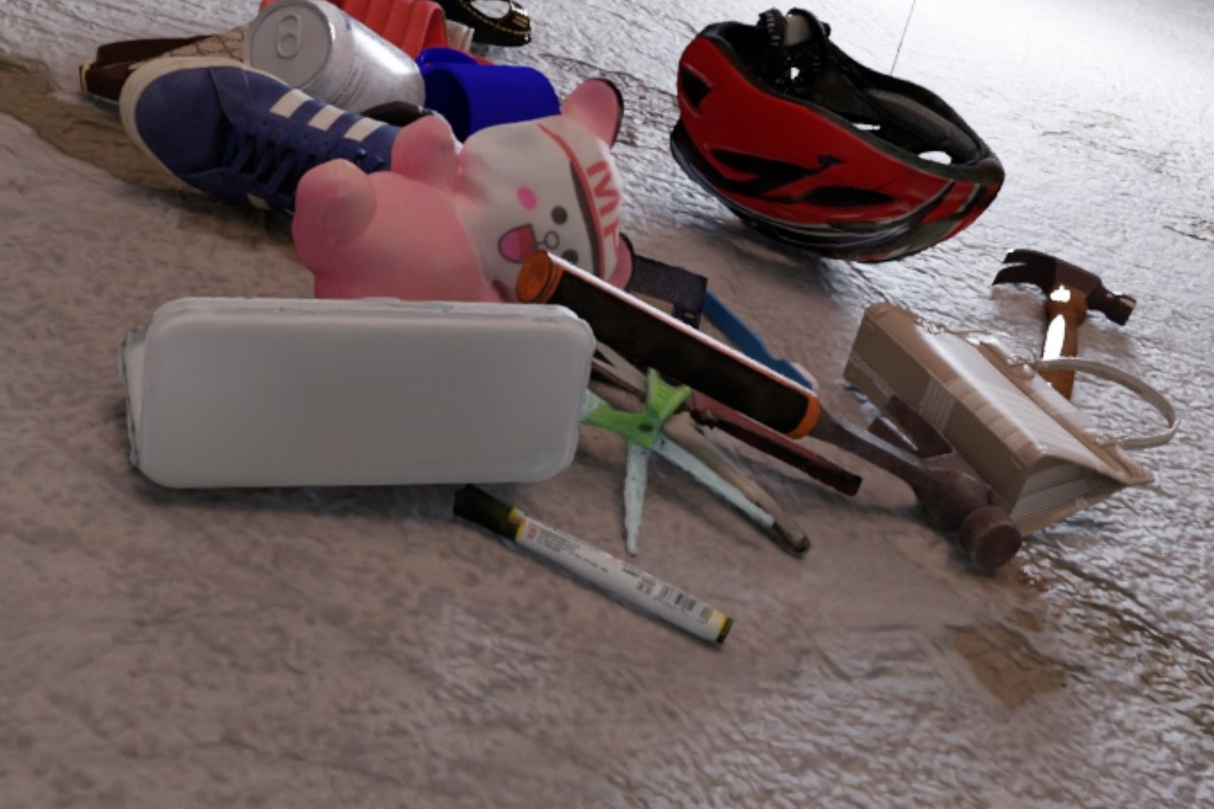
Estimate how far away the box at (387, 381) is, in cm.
79.2
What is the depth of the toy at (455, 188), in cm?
92.6
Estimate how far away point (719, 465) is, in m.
0.909
